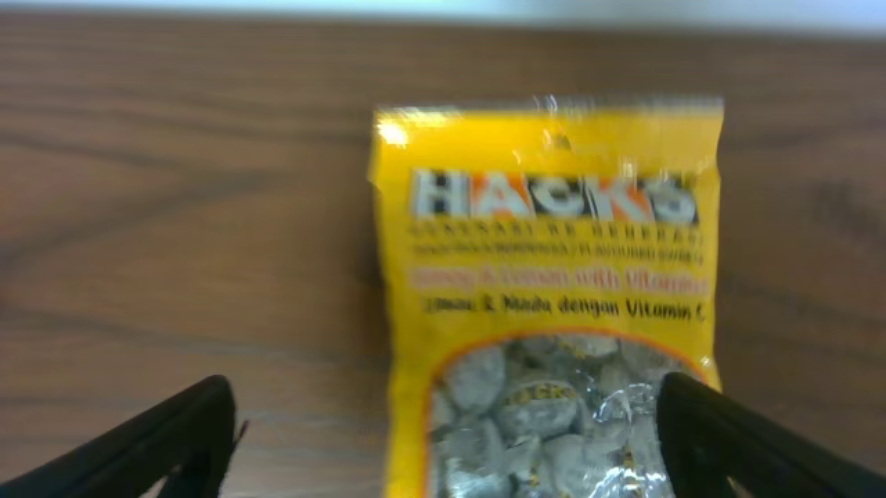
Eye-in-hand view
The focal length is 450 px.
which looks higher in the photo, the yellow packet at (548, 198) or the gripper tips the yellow packet at (548, 198)
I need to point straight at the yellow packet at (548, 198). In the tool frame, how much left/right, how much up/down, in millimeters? 33 right / 28 up
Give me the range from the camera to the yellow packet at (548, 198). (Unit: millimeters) 136
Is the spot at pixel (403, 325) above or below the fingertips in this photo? above
